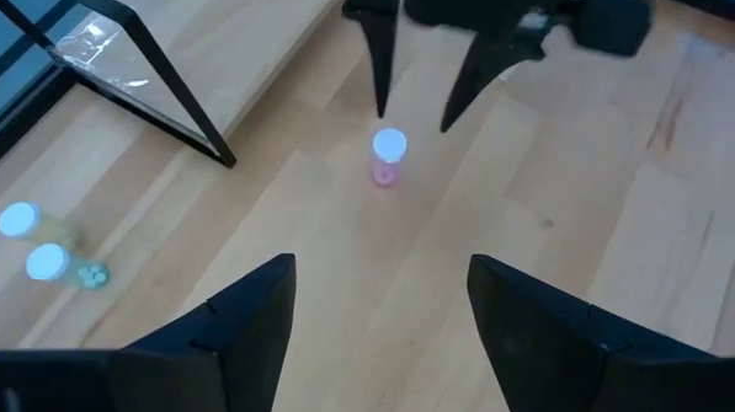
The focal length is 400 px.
For the small white-capped bottle near (54,265) to end up horizontally centred in the image, which way sideways does it need to move?
right
The round cap near (19,218) is where the pink bottle near (388,138) has to end up. Which way does it move, left or right?
left
If the robot picked up the pink bottle near (388,138), which way would it have to carry it in the image to reach the round cap near (19,218), down or up?
down
